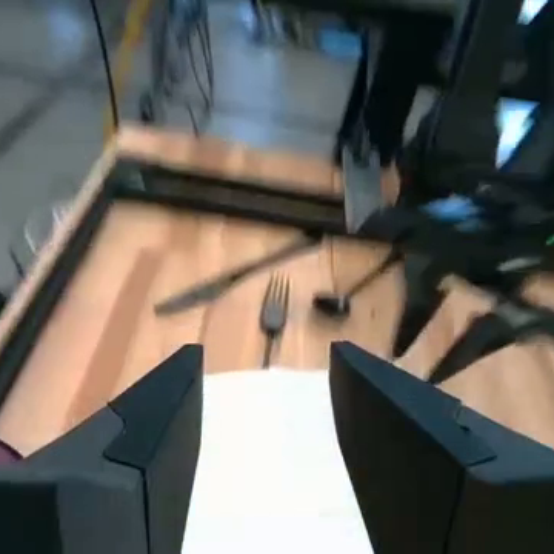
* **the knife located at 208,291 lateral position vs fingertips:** 28 millimetres left
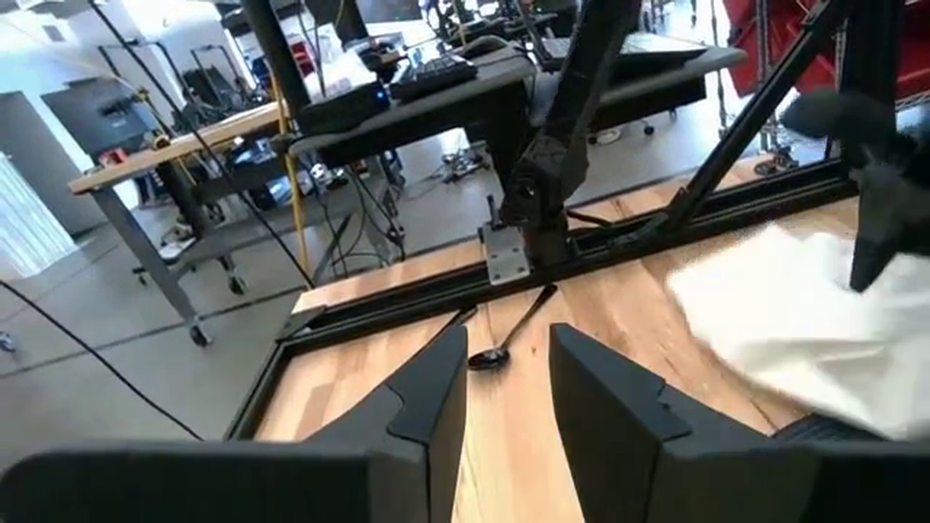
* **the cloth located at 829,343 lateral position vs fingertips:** 270 millimetres right
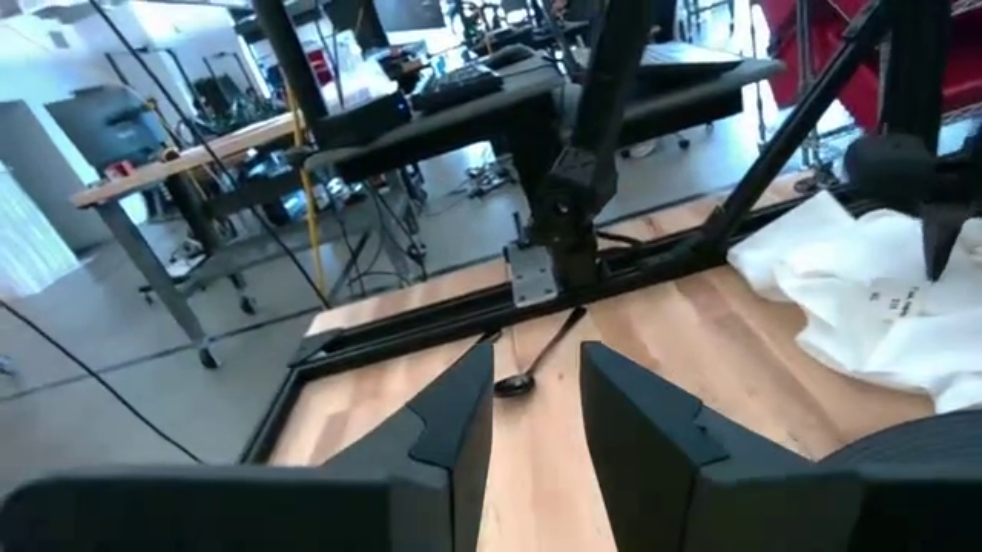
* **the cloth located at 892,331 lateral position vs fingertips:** 290 millimetres right
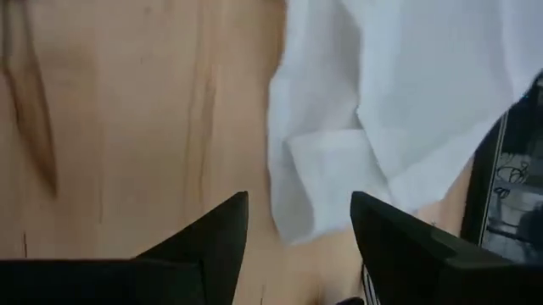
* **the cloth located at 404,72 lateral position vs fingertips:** 92 millimetres right
